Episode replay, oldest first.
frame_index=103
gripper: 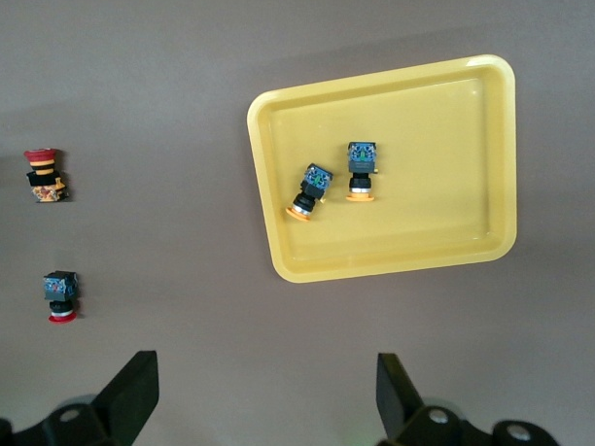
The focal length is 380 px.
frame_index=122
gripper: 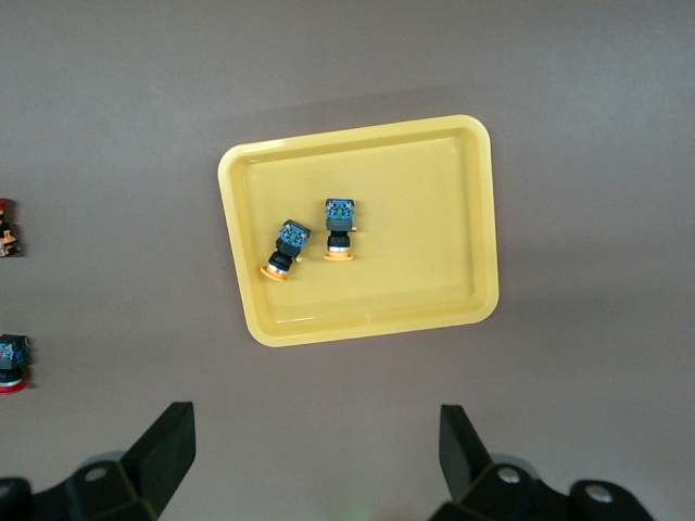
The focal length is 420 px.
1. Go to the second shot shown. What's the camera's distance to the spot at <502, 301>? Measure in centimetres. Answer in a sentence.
Looking through the camera, the spot at <502, 301> is about 57.4 centimeters away.
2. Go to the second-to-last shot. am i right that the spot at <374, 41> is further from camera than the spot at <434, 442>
Yes
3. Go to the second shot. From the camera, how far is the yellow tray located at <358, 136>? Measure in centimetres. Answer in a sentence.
The camera sees the yellow tray located at <358, 136> at a depth of 51.0 centimeters.
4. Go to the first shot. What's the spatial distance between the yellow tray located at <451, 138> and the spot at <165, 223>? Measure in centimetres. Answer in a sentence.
The straight-line distance between the yellow tray located at <451, 138> and the spot at <165, 223> is 42.3 centimeters.
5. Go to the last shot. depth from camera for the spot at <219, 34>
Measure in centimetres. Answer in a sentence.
Looking through the camera, the spot at <219, 34> is about 50.5 centimeters away.
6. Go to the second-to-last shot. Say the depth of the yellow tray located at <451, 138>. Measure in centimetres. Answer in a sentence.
The depth at the yellow tray located at <451, 138> is 50.2 centimeters.
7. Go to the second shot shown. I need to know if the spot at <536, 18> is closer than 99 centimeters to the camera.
Yes
